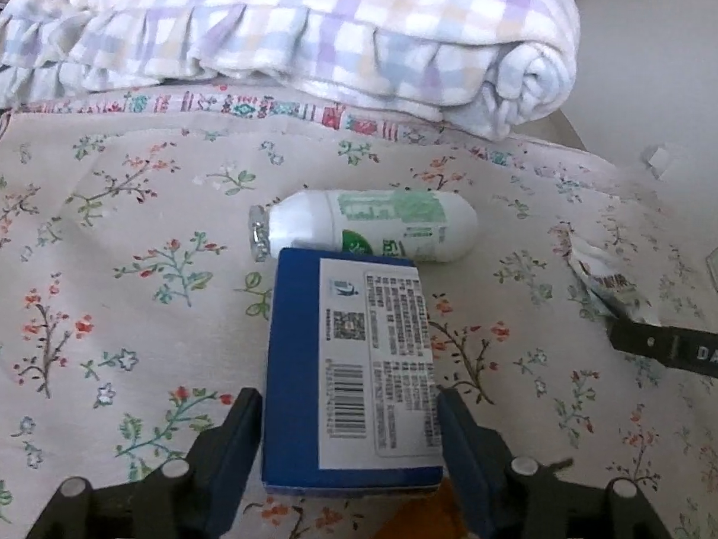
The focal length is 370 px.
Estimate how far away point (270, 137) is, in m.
0.230
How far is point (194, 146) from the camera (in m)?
0.213
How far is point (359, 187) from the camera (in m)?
0.223
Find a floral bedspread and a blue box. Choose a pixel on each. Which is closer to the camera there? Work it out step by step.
Floral bedspread: pixel (82, 314), depth: about 13.9 cm
Blue box: pixel (378, 440), depth: about 10.7 cm
Compare the depths: 10.7 < 13.9
Answer: blue box
